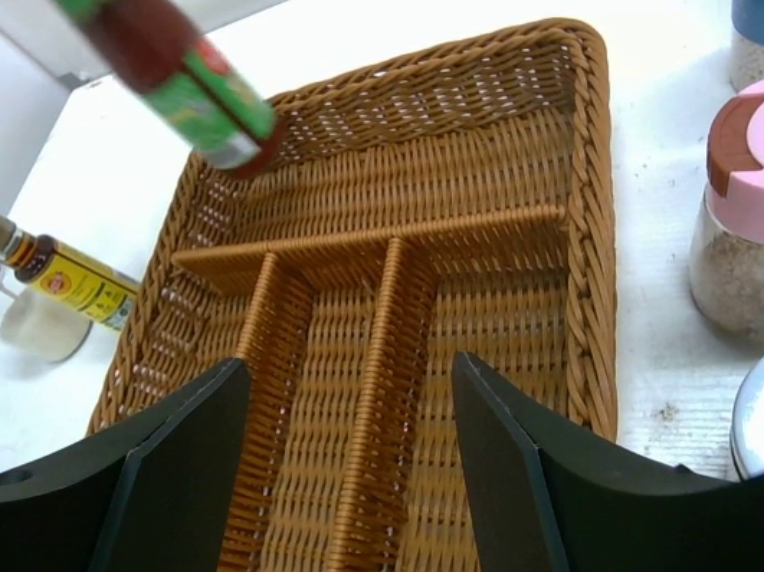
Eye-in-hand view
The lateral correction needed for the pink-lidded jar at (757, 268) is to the right.
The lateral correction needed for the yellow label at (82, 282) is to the left.
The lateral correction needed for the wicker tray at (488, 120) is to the right.
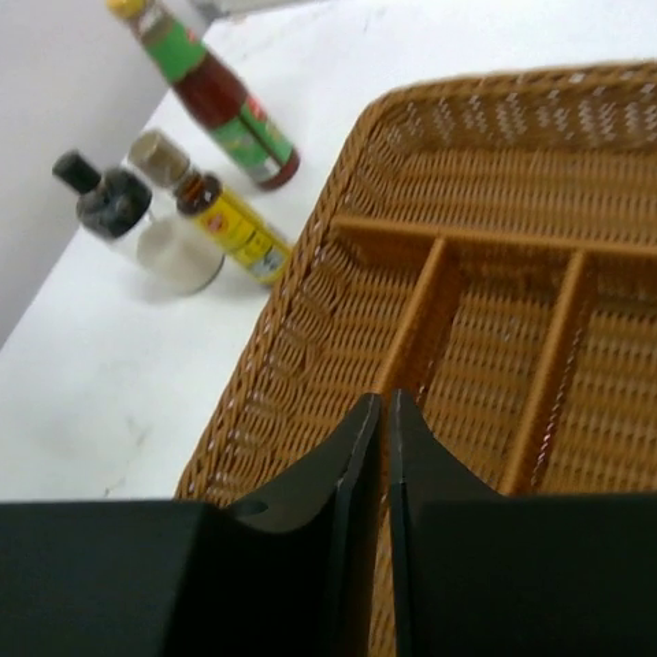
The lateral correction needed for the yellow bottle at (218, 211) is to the left.
